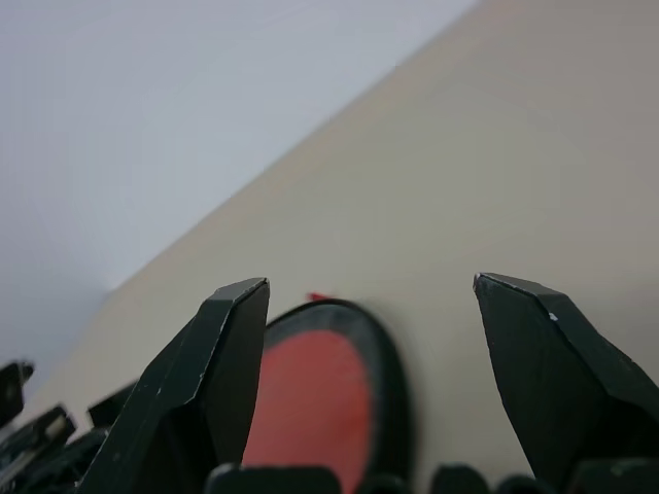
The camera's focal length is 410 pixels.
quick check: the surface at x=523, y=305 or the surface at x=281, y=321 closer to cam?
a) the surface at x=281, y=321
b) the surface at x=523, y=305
b
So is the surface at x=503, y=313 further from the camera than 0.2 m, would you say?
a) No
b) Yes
a
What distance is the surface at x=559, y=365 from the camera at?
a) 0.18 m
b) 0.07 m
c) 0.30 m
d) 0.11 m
b
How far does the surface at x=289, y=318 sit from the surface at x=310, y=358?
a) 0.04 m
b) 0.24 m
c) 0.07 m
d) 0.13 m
a
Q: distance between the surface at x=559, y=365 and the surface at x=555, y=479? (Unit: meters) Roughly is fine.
0.02 m
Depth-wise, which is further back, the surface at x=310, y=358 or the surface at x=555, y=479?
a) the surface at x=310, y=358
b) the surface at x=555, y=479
a
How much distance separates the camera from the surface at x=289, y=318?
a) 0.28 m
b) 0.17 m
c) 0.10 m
a
